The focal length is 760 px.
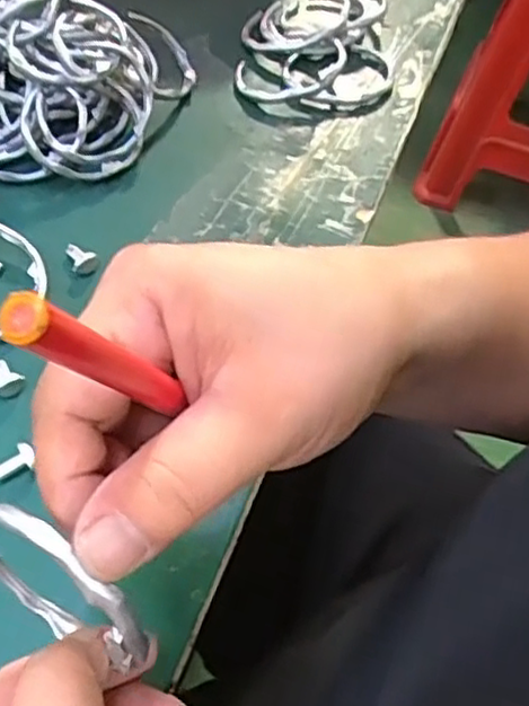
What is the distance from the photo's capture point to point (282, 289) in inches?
7.31

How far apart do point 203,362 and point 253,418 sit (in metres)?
0.02

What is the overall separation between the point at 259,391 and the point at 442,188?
1.34m

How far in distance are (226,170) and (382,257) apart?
0.22 metres

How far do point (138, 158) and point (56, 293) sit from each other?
0.327ft

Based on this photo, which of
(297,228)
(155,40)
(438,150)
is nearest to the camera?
(297,228)

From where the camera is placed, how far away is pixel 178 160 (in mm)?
414

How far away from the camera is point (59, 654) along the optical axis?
19.0 centimetres

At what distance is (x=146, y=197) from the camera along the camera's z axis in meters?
0.40

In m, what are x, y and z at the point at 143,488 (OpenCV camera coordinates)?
(-0.027, 0.030, 0.168)

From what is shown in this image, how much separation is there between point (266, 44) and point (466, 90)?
94.2 centimetres

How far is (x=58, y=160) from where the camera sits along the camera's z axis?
38.1cm

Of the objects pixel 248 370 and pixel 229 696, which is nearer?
pixel 248 370

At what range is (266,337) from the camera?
180 millimetres

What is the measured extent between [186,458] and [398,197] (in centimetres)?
128.2

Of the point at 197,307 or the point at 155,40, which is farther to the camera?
the point at 155,40

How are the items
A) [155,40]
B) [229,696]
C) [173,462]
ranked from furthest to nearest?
[155,40]
[229,696]
[173,462]

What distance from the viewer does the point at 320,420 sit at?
0.18 meters

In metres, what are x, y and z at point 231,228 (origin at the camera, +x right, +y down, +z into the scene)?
(-0.017, -0.064, 0.385)

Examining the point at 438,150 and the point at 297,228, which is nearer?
the point at 297,228

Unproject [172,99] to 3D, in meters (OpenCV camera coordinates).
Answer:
(-0.053, -0.145, 0.425)

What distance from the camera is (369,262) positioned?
20.4 cm

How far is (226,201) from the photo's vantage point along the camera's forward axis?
39.5 cm
